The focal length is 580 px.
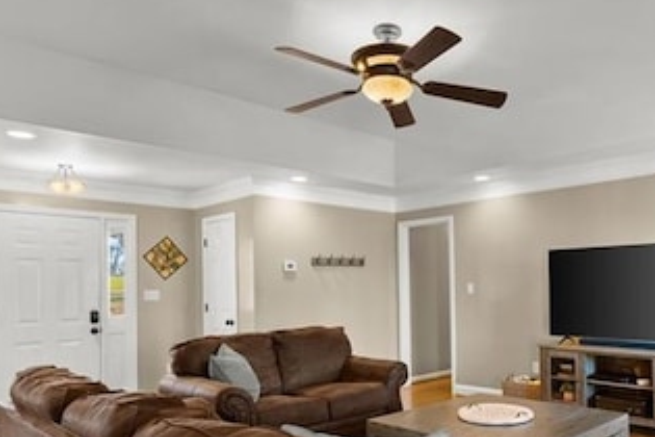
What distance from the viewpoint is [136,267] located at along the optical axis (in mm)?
6652

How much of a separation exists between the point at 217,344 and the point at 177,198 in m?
2.90

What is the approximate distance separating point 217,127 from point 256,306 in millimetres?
2004

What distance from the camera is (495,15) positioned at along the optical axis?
291 centimetres

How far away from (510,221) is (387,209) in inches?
71.1

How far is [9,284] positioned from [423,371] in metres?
4.77

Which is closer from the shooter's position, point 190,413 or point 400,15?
point 190,413

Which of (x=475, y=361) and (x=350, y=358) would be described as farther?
(x=475, y=361)

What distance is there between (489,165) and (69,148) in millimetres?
3653

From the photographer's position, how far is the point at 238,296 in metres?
6.22

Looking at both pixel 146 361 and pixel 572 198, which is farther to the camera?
pixel 146 361

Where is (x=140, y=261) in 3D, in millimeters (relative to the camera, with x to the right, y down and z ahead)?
(-1976, 504, 6689)

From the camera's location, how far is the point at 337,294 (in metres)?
6.78

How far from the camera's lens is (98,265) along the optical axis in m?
6.43

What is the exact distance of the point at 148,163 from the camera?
18.1 feet

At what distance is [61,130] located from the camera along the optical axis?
4.38 meters

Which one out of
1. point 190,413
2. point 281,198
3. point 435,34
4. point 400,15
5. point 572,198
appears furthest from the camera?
point 281,198

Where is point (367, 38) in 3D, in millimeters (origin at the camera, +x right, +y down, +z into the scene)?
(237, -943, 3196)

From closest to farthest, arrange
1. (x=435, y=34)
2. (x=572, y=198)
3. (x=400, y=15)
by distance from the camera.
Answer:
(x=435, y=34), (x=400, y=15), (x=572, y=198)

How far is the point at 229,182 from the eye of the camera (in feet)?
20.9

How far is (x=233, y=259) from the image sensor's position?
6374 millimetres

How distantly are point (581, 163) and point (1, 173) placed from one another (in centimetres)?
540

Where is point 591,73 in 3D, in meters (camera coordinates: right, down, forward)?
(1.68, -0.91, 3.53)
